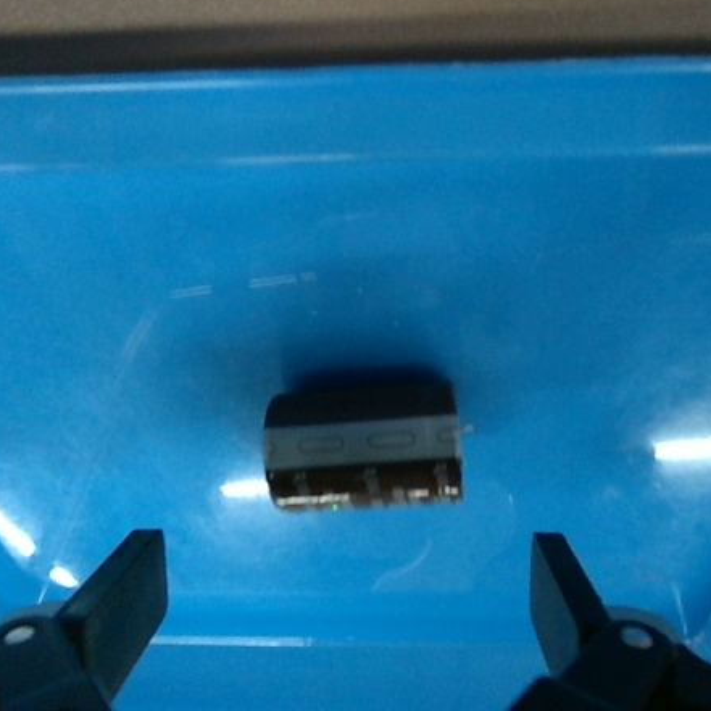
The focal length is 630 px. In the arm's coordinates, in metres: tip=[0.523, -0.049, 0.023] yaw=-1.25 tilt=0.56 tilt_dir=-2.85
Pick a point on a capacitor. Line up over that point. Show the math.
Capacitor: at (363, 452)
Going straight down, the gripper lands at: (353, 476)
Gap right in the image ≈ 0.006 m
Gap up in the image ≈ 0.041 m
Image right, in the arm's axes = (cos(yaw), sin(yaw)) = (cos(-1.25), sin(-1.25)) = (0.315, -0.949)
Image up, in the arm's axes = (-sin(yaw), cos(yaw)) = (0.949, 0.315)
Move = gap right * image right + gap up * image up = 0.006 * (0.315, -0.949) + 0.041 * (0.949, 0.315) = (0.041, 0.007) m
Target = tip + move = (0.523, -0.049) + (0.041, 0.007) = (0.564, -0.042) m
Distance to move = sqrt(0.041^2 + 0.007^2) = 0.042 m
Lined up to begin with (within 0.02 m)? 0.042 >= 0.02, so no
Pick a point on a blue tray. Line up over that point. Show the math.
Blue tray: at (640, 260)
Going straight down, the gripper lands at: (353, 476)
Gap right in the image ≈ 0.068 m
Gap up in the image ≈ 0.077 m
Image right, in the arm's axes = (cos(yaw), sin(yaw)) = (cos(-1.25), sin(-1.25)) = (0.315, -0.949)
Image up, in the arm's axes = (-sin(yaw), cos(yaw)) = (0.949, 0.315)
Move = gap right * image right + gap up * image up = 0.068 * (0.315, -0.949) + 0.077 * (0.949, 0.315) = (0.094, -0.040) m
Target = tip + move = (0.523, -0.049) + (0.094, -0.040) = (0.617, -0.089) m
Distance to move = sqrt(0.094^2 + (-0.040)^2) = 0.102 m
Lined up to begin with (within 0.02 m)? 0.102 >= 0.02, so no
